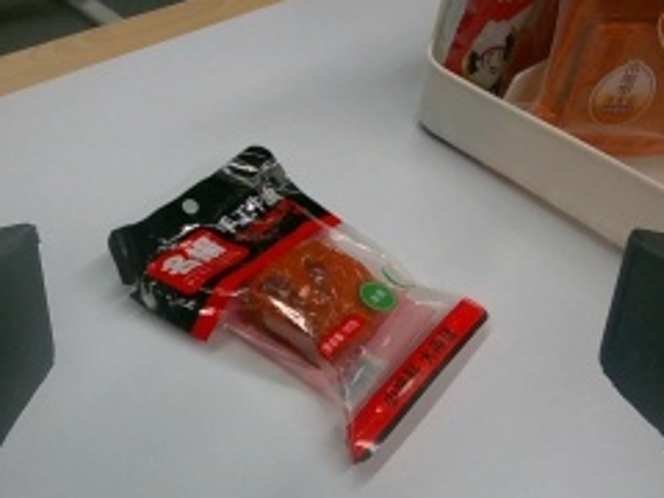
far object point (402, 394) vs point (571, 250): point (571, 250)
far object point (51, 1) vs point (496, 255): point (51, 1)
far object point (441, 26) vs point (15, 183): point (441, 26)
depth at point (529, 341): 298 mm
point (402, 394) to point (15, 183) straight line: 229 mm
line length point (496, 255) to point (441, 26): 147 mm
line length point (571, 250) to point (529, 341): 82 mm
